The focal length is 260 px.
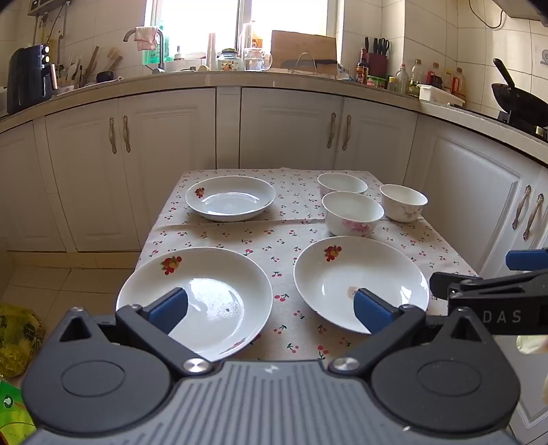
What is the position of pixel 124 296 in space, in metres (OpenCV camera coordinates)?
(-0.174, 0.078, 0.258)

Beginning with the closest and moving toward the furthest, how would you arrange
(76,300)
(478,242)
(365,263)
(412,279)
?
1. (412,279)
2. (365,263)
3. (478,242)
4. (76,300)

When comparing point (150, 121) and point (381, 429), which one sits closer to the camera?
point (381, 429)

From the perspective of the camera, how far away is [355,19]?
40.92 inches

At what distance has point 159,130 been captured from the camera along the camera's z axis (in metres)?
0.811

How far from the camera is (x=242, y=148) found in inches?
35.55

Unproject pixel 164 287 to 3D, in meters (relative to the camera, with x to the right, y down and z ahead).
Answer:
(-0.141, 0.075, 0.310)

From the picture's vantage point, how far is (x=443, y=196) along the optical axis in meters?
0.833

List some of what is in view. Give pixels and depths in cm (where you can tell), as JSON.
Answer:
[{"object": "pale-flowered bowl", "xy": [404, 203]}, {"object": "yellow-green bag", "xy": [17, 339]}, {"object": "cherry-print tablecloth", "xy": [274, 239], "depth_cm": 42.5}, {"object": "pink-flowered bowl", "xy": [353, 214]}]

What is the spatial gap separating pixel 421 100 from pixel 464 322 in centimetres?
107.0

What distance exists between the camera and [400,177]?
3.492 ft

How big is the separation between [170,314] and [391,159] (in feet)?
3.681

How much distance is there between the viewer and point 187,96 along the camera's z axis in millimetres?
764

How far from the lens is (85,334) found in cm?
7.0

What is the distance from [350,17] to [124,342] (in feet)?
5.469

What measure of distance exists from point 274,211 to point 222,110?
0.521 m

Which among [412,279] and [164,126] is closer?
[412,279]

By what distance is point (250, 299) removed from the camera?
0.958 ft
